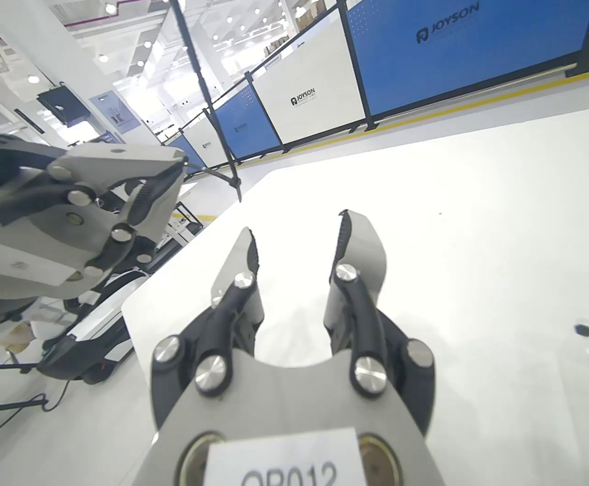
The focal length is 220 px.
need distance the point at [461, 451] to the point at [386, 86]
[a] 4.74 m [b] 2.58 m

b

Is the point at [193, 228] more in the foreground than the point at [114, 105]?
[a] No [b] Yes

b

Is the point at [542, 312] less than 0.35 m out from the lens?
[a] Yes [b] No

a

